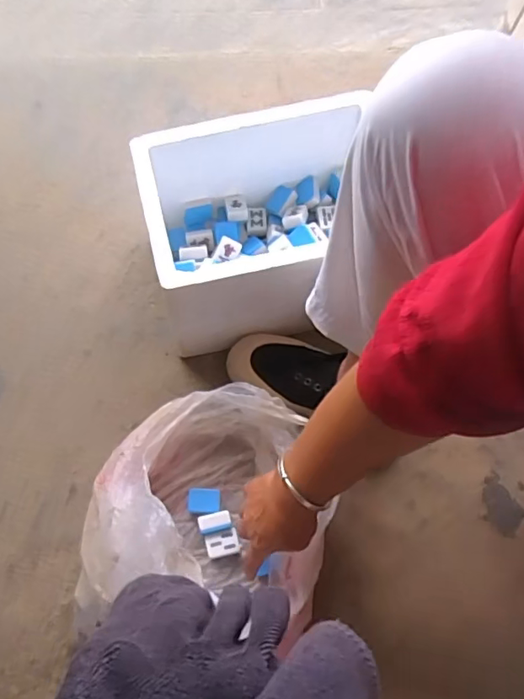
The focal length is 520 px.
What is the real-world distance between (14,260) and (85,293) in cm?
13.0

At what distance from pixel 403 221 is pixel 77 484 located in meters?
0.522

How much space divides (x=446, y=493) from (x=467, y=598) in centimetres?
12.3

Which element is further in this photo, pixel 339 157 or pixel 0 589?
pixel 339 157

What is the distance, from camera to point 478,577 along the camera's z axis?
66.6 centimetres

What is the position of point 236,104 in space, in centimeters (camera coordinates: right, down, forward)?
(-5.2, -44.3, 96.2)

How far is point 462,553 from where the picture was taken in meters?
0.676

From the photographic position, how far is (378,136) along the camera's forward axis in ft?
1.237

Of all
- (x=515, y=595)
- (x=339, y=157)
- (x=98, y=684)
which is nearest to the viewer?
(x=98, y=684)

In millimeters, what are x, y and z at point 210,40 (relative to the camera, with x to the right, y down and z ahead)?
(-108, -609, 1041)

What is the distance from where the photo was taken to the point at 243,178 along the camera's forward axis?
2.465ft

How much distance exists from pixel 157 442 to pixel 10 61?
2.833 feet

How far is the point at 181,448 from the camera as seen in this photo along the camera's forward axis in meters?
0.682

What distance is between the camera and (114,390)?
739 mm

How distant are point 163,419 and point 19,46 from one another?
869 millimetres

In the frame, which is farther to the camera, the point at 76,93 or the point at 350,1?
the point at 350,1

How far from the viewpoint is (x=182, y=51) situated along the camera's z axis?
1023mm

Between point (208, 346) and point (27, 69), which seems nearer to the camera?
point (208, 346)

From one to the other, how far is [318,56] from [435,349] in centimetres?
90.3

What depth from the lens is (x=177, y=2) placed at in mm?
1084

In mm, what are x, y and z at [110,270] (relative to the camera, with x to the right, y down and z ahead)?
(-240, -123, 798)

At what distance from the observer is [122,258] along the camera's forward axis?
80.7 centimetres

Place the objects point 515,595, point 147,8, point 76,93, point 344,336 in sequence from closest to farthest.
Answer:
point 344,336 → point 515,595 → point 76,93 → point 147,8
